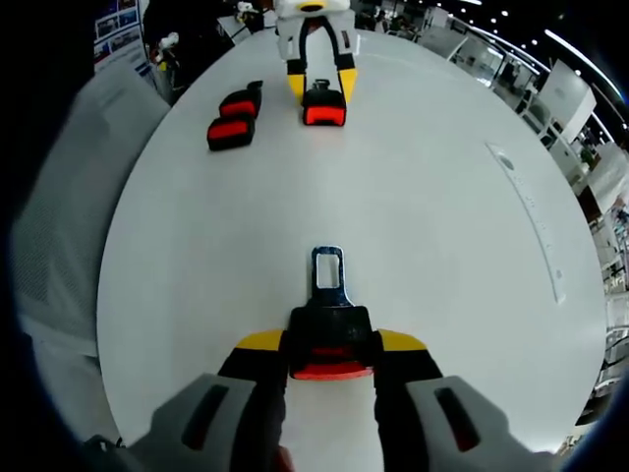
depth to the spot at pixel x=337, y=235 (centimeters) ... 16
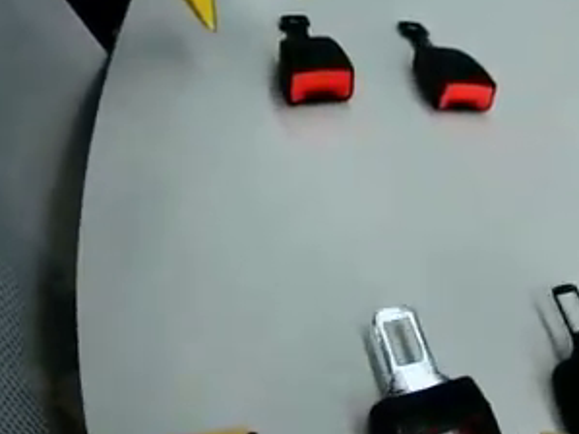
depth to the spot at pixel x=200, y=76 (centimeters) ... 32
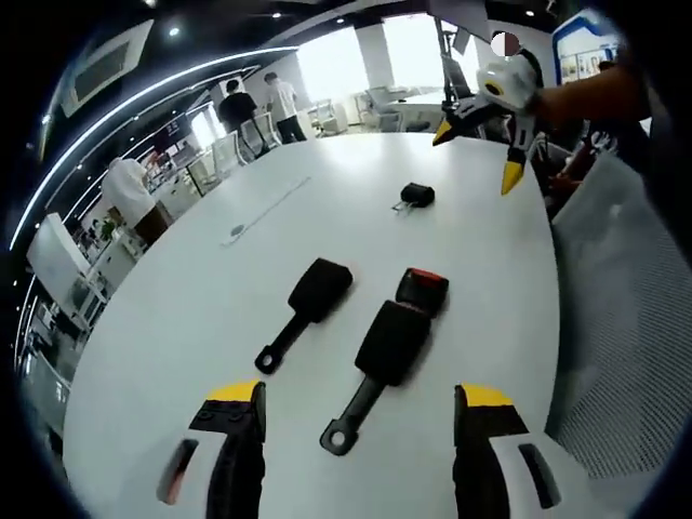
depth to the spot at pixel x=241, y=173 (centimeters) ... 80
